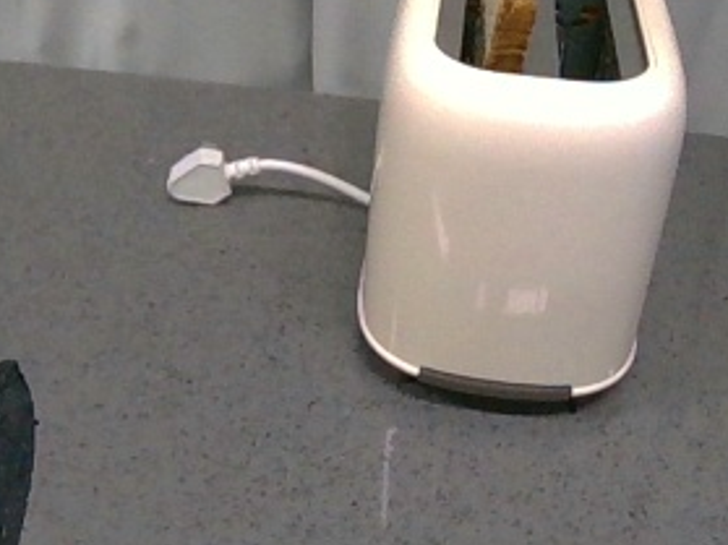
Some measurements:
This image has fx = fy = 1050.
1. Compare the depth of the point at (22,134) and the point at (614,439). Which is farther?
the point at (22,134)
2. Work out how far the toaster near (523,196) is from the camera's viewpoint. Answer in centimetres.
about 41.9 cm
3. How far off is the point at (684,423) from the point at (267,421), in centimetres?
about 19.7 cm
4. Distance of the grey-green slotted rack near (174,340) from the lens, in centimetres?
I can't find the grey-green slotted rack in this picture.
